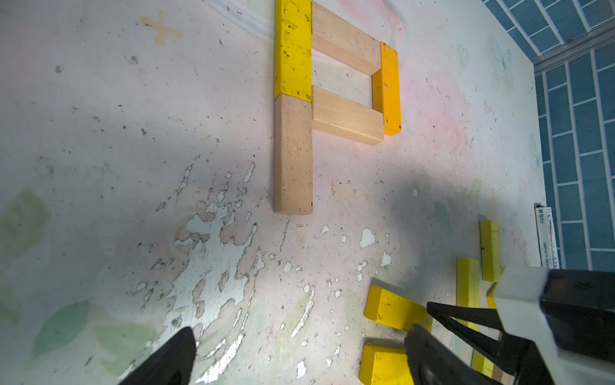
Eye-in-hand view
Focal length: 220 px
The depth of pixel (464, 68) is 368mm.
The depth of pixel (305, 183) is 173mm.
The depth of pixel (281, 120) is 170mm.
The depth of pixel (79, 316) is 113mm.
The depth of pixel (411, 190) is 263mm.
